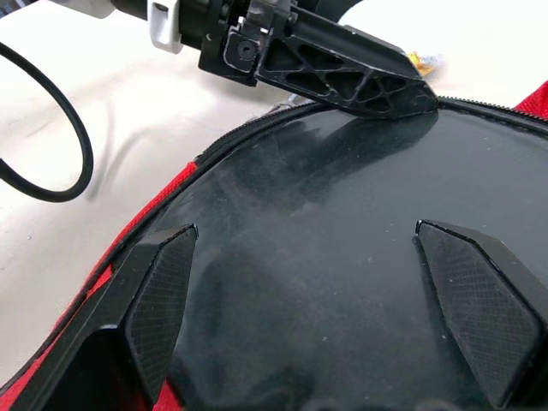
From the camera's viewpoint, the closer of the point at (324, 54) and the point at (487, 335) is the point at (487, 335).
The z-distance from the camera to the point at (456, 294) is eight centimetres.
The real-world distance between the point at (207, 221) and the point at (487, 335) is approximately nine centimetres.
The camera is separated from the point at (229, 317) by ten centimetres.
